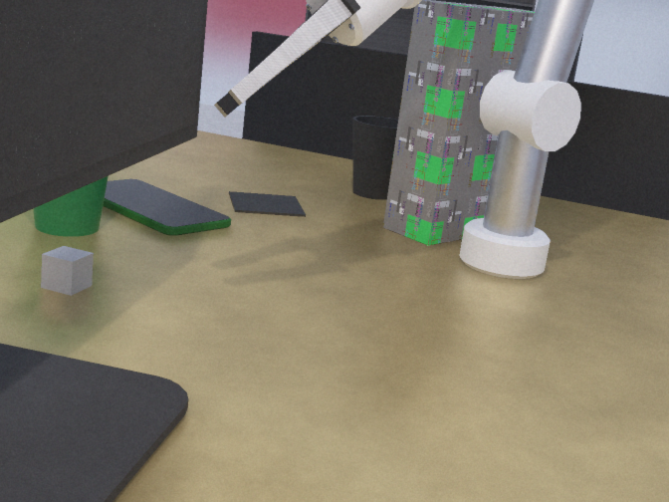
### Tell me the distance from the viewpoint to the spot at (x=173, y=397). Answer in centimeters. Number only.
51.5

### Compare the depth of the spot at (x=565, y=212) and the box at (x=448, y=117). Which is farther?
spot at (x=565, y=212)

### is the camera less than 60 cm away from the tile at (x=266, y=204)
no

